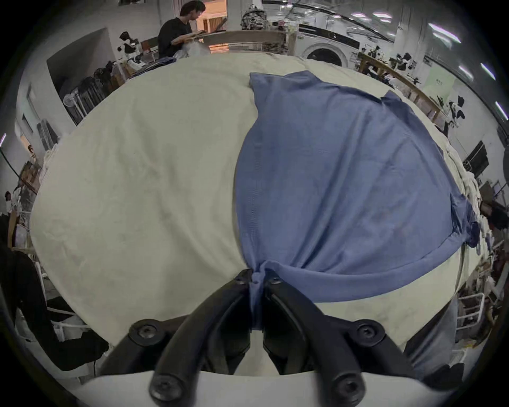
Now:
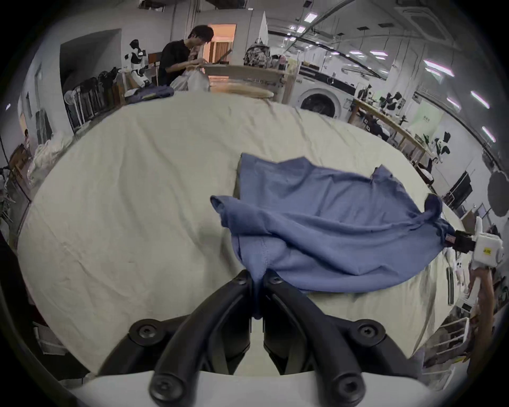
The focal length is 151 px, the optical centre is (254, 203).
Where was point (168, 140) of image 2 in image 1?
[178, 80]
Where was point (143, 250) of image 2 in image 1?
[151, 143]
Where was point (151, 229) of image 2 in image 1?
[162, 127]
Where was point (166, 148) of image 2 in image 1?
[176, 84]
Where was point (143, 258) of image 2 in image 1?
[150, 148]
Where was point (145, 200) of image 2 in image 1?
[158, 113]
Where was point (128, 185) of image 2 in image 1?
[142, 111]
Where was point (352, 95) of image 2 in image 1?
[357, 49]
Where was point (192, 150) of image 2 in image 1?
[202, 80]
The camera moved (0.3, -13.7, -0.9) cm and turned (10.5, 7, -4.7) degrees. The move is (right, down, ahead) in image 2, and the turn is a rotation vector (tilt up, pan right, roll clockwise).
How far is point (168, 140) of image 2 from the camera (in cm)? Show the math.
Match in image 1: (178, 80)
Lens distortion: too large to triangulate
Depth: about 33.3 cm
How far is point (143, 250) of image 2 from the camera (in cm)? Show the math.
Match in image 1: (151, 143)
Lens distortion: too large to triangulate
Depth: about 17.7 cm
